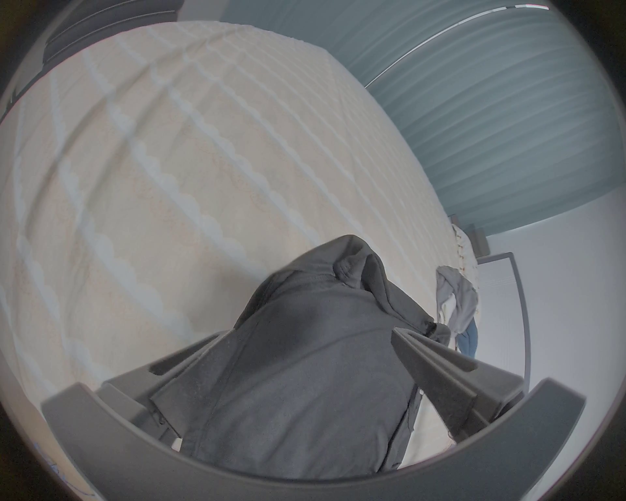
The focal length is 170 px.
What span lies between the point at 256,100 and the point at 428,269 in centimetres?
57.6

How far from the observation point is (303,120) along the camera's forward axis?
249 millimetres

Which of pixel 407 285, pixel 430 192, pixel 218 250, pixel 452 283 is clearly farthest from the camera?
pixel 430 192

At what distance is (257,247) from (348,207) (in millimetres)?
163

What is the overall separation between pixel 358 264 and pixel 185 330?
17.5cm

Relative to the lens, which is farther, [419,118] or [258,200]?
[419,118]

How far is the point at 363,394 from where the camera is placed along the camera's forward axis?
0.609 ft

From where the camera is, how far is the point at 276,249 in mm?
169

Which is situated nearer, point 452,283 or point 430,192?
point 452,283

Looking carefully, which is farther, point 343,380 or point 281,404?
point 343,380

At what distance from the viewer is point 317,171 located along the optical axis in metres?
0.234

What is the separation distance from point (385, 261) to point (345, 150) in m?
0.228

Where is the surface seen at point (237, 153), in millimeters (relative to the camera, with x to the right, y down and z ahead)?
(-82, -107, 162)

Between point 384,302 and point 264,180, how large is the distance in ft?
0.766

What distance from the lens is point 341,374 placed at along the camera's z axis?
0.173 m

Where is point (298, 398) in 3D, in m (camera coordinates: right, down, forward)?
(-0.014, 0.147, 0.135)

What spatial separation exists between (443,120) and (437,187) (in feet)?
1.771

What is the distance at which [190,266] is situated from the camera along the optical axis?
11.7cm

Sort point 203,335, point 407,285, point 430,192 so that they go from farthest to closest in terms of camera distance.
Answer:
point 430,192
point 407,285
point 203,335

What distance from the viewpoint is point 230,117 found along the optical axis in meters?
0.163

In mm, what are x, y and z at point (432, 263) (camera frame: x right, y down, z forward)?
(393, 42, 481)

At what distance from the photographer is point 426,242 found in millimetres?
486

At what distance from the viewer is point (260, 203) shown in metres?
0.169
